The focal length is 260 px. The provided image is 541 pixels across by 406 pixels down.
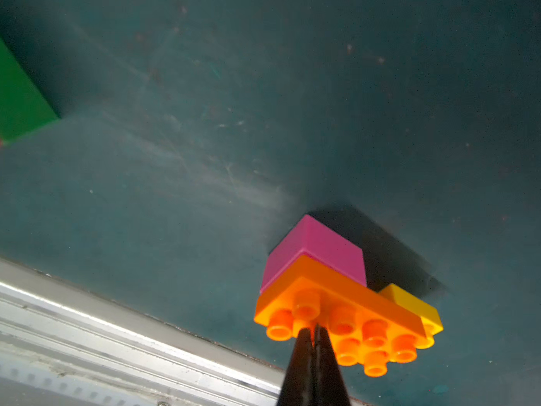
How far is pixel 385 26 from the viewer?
2.68 inches

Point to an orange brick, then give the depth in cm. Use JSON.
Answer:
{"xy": [340, 310], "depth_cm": 8.7}

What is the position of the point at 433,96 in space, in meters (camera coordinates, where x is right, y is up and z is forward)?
(0.051, 0.031, 0.075)

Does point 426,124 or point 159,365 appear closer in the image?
point 426,124

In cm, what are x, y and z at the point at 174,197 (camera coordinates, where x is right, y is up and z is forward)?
(-3.9, 0.2, 11.3)

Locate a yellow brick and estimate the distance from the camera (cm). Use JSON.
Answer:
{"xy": [411, 304], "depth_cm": 10.1}

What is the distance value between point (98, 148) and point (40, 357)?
0.609 feet

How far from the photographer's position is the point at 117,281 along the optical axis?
15.1cm

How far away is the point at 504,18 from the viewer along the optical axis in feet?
0.203

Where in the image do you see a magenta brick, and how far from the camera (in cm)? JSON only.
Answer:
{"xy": [314, 250], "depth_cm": 9.3}

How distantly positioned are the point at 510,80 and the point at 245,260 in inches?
4.63

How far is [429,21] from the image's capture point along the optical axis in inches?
2.58

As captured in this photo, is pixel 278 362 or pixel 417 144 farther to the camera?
pixel 278 362

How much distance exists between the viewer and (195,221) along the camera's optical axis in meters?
0.119

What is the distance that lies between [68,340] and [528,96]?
270 mm

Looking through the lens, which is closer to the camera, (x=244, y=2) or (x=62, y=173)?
(x=244, y=2)

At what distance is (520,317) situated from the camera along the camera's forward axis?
122 mm

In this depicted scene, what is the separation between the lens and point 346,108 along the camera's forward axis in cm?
8.2

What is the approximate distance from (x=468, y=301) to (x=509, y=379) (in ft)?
0.304

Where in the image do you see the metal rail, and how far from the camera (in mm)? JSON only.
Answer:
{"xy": [90, 331], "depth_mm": 182}

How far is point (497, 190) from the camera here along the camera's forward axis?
0.286 ft
